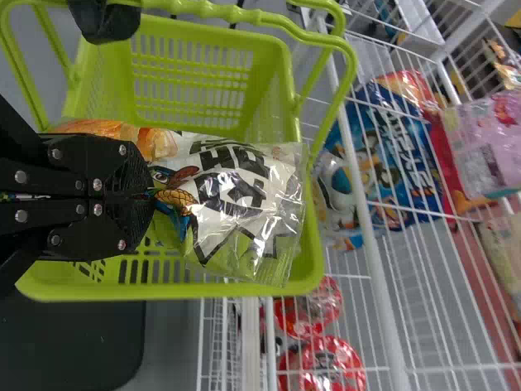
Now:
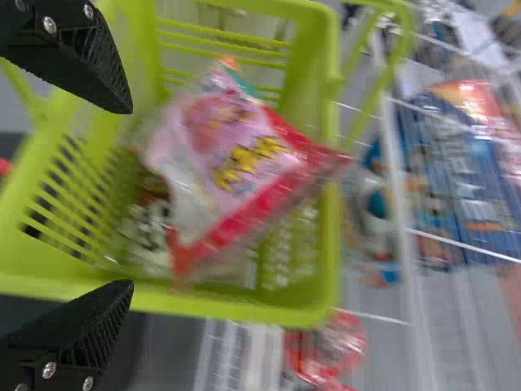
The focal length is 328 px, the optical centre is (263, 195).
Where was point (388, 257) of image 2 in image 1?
[353, 225]
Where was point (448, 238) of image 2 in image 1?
[399, 204]
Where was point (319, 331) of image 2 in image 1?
[305, 296]
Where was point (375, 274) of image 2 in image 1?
[343, 241]
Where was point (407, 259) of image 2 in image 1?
[367, 224]
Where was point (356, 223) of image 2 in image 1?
[325, 199]
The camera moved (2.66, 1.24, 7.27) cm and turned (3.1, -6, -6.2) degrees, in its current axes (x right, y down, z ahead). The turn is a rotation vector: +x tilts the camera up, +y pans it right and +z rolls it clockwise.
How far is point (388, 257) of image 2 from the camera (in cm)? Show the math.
Same point in image 1: (353, 225)
Lens distortion: small
With the camera's turn undone = (353, 225) rotated by (-3.1, 6, 6.2) degrees = (387, 256)
Parallax in x = 387 − 388 = -1 px, too small to triangulate
Estimated depth ≈ 47.1 cm
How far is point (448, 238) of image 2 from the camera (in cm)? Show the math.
Same point in image 1: (399, 204)
Lens distortion: small
With the camera's turn undone = (399, 204) rotated by (-3.1, 6, 6.2) degrees = (439, 240)
Parallax in x = 439 − 448 = -9 px, too small to triangulate
Estimated depth ≈ 40.1 cm
